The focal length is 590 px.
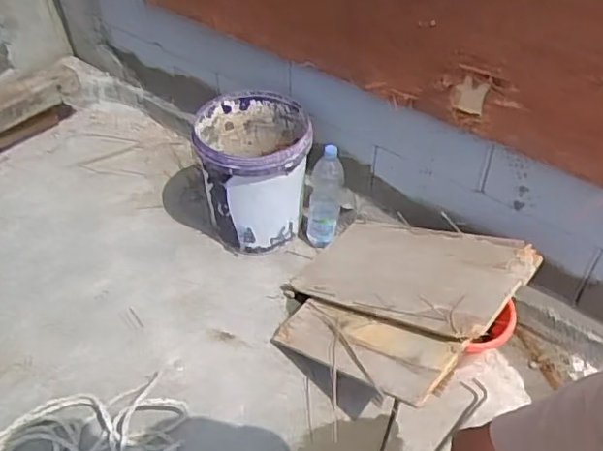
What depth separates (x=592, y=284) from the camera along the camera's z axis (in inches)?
51.13

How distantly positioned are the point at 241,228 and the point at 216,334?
0.274 meters

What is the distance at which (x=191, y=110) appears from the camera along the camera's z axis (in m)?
1.887

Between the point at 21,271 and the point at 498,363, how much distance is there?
47.46 inches

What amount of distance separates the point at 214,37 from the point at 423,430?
3.645 ft

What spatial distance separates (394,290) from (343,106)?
0.493 m

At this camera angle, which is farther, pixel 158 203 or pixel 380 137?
pixel 158 203

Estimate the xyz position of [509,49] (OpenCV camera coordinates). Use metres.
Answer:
(0.396, -0.335, 1.124)

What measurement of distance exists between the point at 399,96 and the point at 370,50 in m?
0.122

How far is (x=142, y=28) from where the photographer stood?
1.796 metres

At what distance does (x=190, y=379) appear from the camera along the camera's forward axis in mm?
1330

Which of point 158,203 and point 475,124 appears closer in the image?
point 475,124

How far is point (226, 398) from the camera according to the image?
1303 millimetres

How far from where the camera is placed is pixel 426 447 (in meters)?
1.219

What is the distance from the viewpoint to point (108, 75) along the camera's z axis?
80.48 inches

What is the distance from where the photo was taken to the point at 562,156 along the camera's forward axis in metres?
1.171

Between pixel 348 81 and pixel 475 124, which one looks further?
pixel 348 81

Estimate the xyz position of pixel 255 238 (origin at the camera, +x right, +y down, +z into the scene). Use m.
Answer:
(-0.120, 0.034, 1.542)

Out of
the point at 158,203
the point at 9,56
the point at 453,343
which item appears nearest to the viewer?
the point at 453,343

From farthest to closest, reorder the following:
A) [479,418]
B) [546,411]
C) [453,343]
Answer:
[479,418], [453,343], [546,411]

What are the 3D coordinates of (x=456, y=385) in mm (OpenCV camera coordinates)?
(346, 359, 1320)

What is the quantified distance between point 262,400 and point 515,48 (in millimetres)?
892

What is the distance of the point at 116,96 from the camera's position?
79.59 inches
